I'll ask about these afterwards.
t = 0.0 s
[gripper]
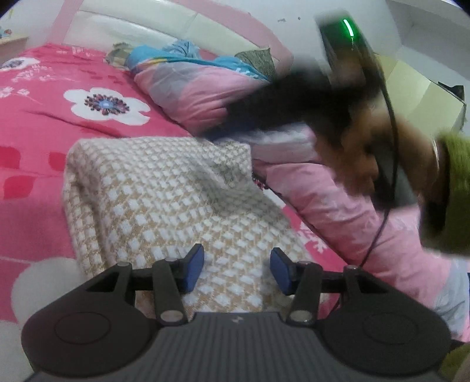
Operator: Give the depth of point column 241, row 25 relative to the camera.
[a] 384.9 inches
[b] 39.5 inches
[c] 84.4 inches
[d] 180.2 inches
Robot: [b]
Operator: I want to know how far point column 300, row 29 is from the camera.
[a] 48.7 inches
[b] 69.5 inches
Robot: [a]
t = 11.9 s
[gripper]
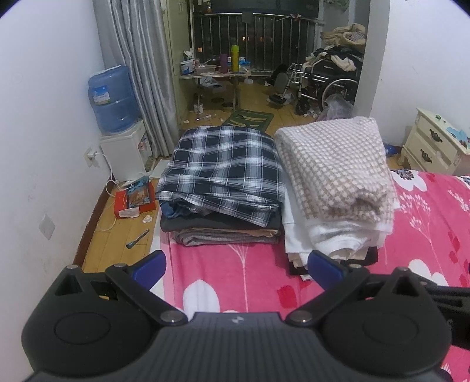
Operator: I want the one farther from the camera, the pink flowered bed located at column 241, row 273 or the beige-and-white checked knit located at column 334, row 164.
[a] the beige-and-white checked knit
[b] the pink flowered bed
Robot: [b]
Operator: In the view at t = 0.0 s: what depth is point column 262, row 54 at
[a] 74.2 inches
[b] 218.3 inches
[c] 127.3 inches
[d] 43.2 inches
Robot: [d]
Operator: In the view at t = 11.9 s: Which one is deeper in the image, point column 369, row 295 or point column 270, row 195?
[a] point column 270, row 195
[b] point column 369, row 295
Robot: [a]
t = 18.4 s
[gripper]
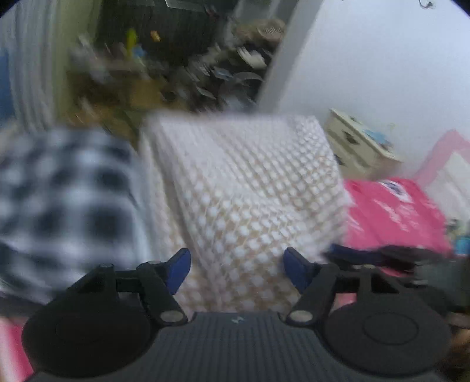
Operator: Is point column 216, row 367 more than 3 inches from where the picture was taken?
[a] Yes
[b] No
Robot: [b]
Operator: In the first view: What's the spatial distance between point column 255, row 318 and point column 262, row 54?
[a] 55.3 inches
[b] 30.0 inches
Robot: [a]
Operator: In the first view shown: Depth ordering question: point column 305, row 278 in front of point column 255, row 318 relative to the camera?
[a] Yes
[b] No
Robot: [b]
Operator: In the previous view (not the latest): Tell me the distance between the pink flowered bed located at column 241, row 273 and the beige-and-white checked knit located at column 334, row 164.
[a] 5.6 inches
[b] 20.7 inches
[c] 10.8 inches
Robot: [c]
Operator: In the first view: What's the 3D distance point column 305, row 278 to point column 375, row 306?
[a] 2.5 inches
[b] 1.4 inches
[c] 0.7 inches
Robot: [b]
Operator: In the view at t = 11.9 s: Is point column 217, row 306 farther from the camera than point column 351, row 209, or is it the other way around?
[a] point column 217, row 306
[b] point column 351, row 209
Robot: [a]
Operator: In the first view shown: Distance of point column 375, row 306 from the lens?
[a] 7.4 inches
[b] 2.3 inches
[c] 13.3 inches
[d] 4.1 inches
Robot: [b]
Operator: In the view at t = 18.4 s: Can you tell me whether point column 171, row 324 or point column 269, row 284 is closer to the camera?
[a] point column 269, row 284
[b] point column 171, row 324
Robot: [b]
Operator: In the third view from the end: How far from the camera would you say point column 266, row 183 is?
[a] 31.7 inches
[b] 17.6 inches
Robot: [b]
